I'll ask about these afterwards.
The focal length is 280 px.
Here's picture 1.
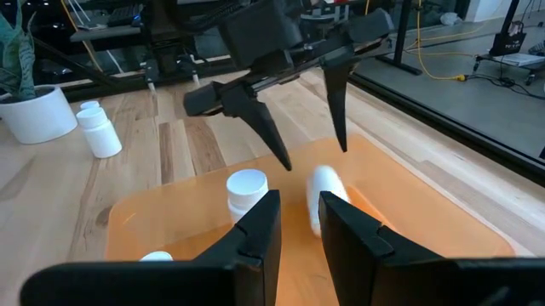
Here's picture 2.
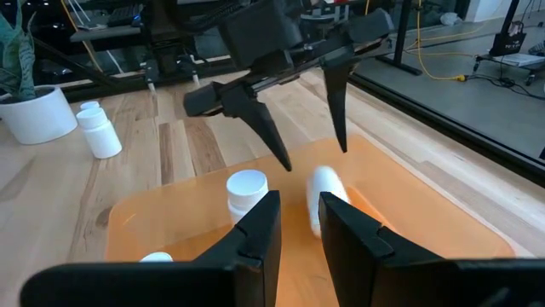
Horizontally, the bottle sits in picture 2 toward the left.
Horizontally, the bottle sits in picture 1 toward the left.
